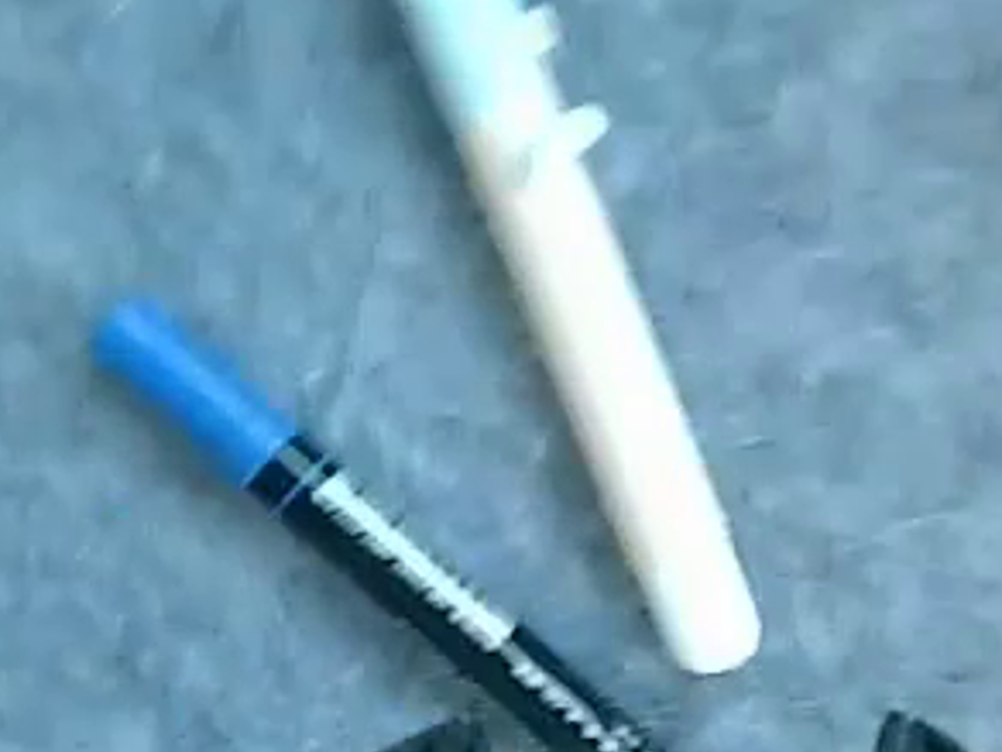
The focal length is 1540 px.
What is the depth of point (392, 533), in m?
0.184
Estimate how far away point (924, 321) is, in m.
0.188
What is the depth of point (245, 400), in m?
0.179
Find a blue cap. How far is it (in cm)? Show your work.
Position in the image: (145, 351)
Edge pixels: (112, 314), (269, 457)
Apparent size = √((269 − 112)² + (457 − 314)²) = 212 px
True size ≈ 2.4 cm
Distance = focal length × true size / apparent size = 1540 × 2.4 / 212 = 17.4 cm
